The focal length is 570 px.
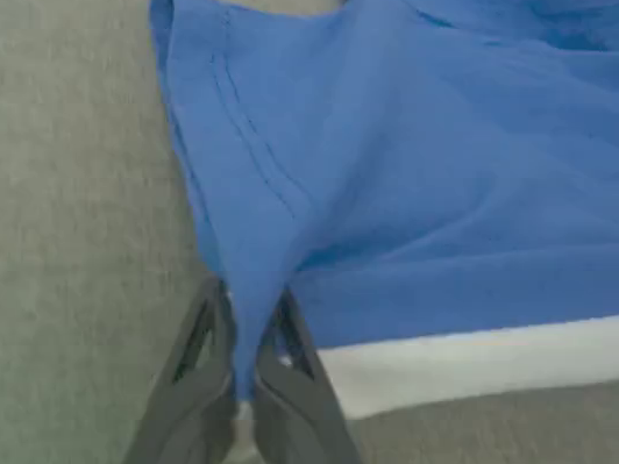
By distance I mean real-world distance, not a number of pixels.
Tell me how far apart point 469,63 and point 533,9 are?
0.080m

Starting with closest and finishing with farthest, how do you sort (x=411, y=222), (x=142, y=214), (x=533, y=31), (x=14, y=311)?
(x=14, y=311)
(x=142, y=214)
(x=411, y=222)
(x=533, y=31)

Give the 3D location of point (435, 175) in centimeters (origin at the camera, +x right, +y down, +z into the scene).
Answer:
(3.8, -1.7, 17.9)

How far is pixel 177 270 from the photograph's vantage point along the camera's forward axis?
137 mm

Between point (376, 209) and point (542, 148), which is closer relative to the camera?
point (376, 209)

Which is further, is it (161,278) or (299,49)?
(299,49)

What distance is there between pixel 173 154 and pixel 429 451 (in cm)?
10.1

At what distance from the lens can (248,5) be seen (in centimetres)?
21.2

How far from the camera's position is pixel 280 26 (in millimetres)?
199

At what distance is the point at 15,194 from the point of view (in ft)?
0.416

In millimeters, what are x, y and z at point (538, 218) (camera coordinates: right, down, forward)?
(70, -4, 181)

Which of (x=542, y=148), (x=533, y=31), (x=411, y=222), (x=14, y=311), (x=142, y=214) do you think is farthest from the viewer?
(x=533, y=31)

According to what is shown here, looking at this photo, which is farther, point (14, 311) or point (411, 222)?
point (411, 222)

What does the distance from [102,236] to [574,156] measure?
17.8cm

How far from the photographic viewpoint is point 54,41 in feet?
0.518

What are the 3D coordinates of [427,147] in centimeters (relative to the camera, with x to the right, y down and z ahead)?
(3.8, -2.7, 19.0)

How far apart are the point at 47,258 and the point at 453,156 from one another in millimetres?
129

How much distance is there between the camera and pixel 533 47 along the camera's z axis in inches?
10.32

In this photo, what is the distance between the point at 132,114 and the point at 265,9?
3.32 inches

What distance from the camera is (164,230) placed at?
140 mm

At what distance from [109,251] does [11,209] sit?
2.4cm

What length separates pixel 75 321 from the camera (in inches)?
4.69

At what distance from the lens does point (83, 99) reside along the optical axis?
150 mm
